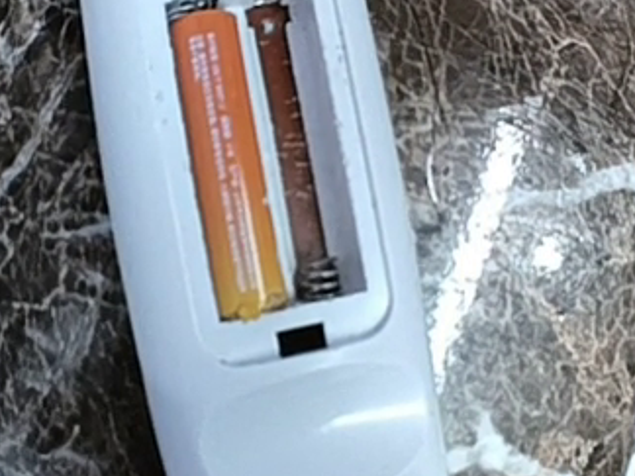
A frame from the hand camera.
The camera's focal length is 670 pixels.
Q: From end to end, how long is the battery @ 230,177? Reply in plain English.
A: Probably 0.044 metres.
